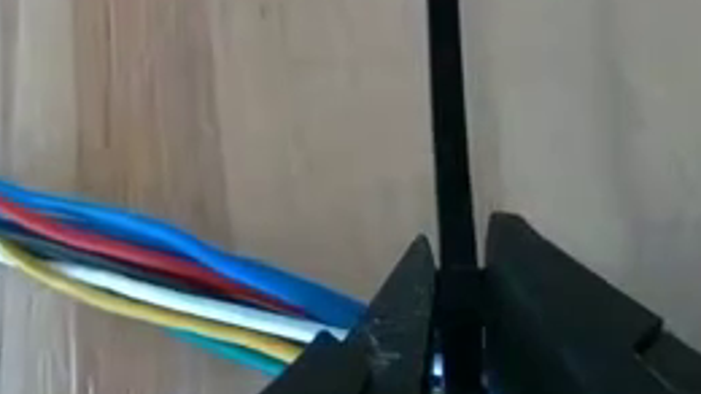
### Give me the depth of the thin black strip at column 438, row 20. Report lengths in millimeters. Reply in plain English.
From where the picture was taken, the thin black strip at column 438, row 20 is about 138 mm away.

### At what distance from the camera does the surface at column 510, row 371 appear? Report lengths in millimeters. Reply in plain English.
The surface at column 510, row 371 lies at roughly 83 mm from the camera.

### Which is closer: the surface at column 524, row 360, the surface at column 244, row 354? Reply in plain English.
Measured from the camera, the closer of the surface at column 524, row 360 and the surface at column 244, row 354 is the surface at column 524, row 360.

### What's the straight distance from the surface at column 419, row 114 over to the thin black strip at column 438, row 20? Report lengths in millimeters. Reply in plain English.
Measured in 3D, the distance from the surface at column 419, row 114 to the thin black strip at column 438, row 20 is 17 mm.

